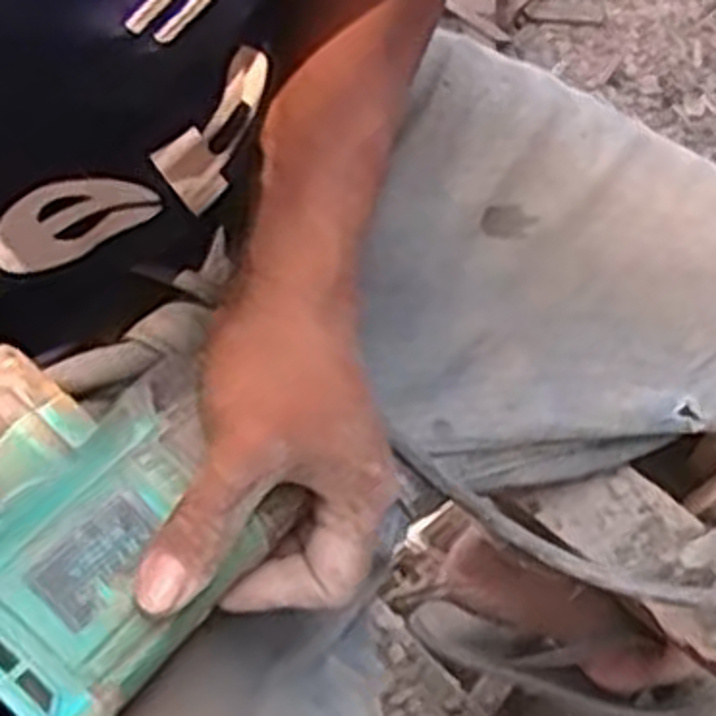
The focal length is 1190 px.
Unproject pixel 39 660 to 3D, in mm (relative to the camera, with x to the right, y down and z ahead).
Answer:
(-97, 92, 387)

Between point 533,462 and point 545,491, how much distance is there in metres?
0.05

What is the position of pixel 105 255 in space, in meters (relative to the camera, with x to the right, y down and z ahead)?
(-0.096, -0.040, 0.466)

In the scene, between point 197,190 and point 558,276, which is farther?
point 558,276

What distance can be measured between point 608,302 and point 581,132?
0.279 ft

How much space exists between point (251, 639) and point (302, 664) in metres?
0.02

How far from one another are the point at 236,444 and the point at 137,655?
0.07 metres

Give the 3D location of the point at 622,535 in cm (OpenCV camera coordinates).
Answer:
(13.0, 8.7, 58.2)

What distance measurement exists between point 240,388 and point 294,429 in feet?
0.08

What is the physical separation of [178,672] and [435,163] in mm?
241

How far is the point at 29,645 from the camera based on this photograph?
0.39 meters

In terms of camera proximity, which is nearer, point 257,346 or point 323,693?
point 257,346

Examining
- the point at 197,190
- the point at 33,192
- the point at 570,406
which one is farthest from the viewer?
the point at 570,406

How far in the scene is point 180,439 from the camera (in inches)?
16.84

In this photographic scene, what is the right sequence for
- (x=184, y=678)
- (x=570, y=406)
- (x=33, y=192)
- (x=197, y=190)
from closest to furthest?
(x=33, y=192), (x=197, y=190), (x=184, y=678), (x=570, y=406)

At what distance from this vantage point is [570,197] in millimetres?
544

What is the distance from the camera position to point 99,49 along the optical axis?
29.1cm

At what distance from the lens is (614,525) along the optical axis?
0.58 metres

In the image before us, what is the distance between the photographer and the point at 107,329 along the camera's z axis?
0.49 metres

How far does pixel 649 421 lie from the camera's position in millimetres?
546

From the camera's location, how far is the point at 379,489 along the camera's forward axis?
441mm

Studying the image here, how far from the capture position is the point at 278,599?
0.45 metres

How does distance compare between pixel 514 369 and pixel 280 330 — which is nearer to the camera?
pixel 280 330
